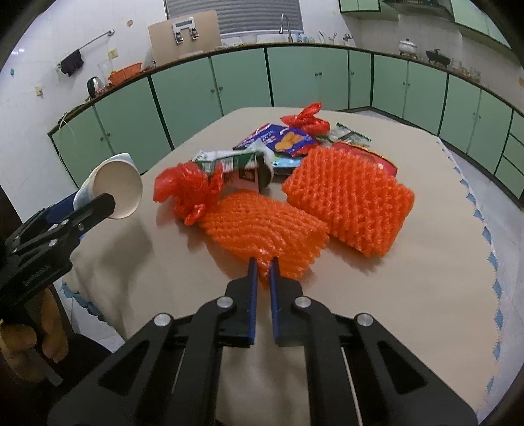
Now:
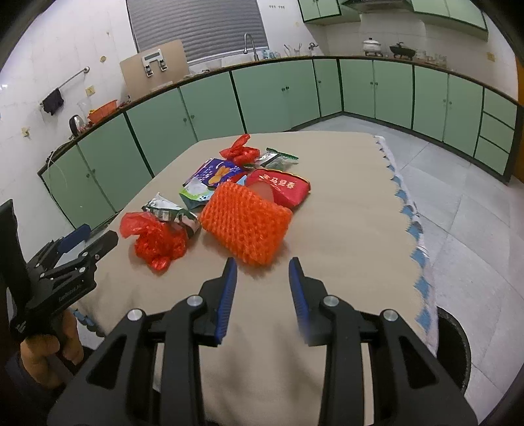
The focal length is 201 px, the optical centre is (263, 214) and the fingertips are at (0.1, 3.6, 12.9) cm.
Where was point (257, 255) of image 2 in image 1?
[381, 242]
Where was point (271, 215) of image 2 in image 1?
[400, 196]
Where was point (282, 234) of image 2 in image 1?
[403, 220]
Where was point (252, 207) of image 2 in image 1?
[379, 183]
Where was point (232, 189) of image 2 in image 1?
[343, 156]
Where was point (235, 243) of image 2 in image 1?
[350, 225]
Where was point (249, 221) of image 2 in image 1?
[372, 198]
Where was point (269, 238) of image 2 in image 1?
[394, 223]
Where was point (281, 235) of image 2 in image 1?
[402, 221]
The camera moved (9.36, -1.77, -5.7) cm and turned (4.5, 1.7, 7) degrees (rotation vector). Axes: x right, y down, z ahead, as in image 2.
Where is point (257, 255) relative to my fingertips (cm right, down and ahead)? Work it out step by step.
Same point in image 1: (381, 242)
Lens distortion: too large to triangulate
Depth by eye ≈ 19.0 cm
Right of the camera = (x − centre x) × depth / focal length = (257 − 263) × 19.0 / 201 = -0.6 cm
Down from the camera = (y − centre y) × depth / focal length = (255 − 214) × 19.0 / 201 = 3.9 cm
From the fingertips = (right, down, depth) − fingertips = (-0.6, 3.9, 19.0) − (0.1, 3.6, 12.9) = (-0.7, 0.3, 6.1) cm
Between the fingers? no
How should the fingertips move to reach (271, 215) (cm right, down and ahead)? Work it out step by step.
Same point in image 1: (400, 196)
Lens distortion: too large to triangulate
Depth by eye ≈ 19.1 cm
Right of the camera = (x − centre x) × depth / focal length = (271 − 263) × 19.1 / 201 = 0.8 cm
Down from the camera = (y − centre y) × depth / focal length = (215 − 214) × 19.1 / 201 = 0.1 cm
From the fingertips = (right, down, depth) − fingertips = (0.8, 0.1, 19.1) − (0.1, 3.6, 12.9) = (0.7, -3.5, 6.2) cm
Between the fingers? no
